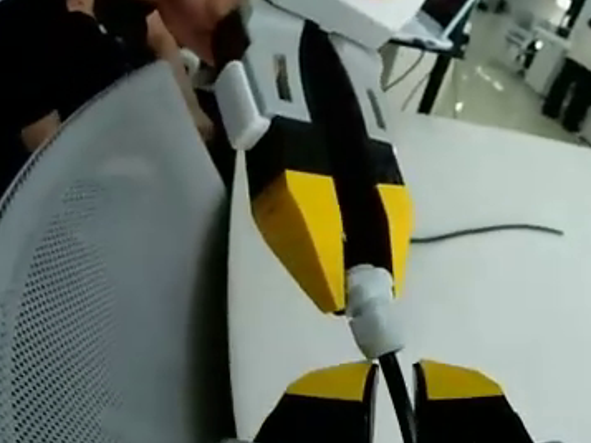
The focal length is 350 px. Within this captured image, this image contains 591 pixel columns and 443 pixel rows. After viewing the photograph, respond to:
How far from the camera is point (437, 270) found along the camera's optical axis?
0.361 meters

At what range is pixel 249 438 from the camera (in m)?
0.227

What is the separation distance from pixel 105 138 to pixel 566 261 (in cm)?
56.6

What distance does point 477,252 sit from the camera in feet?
1.266

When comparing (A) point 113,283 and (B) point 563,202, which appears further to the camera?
(B) point 563,202

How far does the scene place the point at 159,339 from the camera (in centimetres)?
25.7

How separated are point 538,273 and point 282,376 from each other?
0.342 meters

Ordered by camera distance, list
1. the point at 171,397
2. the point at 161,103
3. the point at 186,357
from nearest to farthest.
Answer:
the point at 171,397 → the point at 186,357 → the point at 161,103

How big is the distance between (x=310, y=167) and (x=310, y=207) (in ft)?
0.045

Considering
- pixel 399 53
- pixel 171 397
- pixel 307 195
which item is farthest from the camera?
pixel 399 53

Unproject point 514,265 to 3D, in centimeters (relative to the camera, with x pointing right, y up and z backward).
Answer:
(26.9, -6.1, -37.5)

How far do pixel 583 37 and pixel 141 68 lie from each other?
3826 mm

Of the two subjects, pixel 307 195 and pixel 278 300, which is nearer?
pixel 307 195

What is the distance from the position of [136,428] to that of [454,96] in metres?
3.094

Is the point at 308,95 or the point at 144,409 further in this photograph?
the point at 144,409

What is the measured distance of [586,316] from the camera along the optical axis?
1.052 ft

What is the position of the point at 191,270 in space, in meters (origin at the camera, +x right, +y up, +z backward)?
(-0.100, -0.046, -0.322)

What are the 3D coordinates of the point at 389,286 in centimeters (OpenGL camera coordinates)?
(3.2, -2.3, -11.5)

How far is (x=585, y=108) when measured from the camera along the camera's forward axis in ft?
7.916

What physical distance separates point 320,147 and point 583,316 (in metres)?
0.430

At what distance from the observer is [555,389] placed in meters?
0.257

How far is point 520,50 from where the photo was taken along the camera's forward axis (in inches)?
131.77

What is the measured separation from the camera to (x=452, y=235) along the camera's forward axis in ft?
1.310
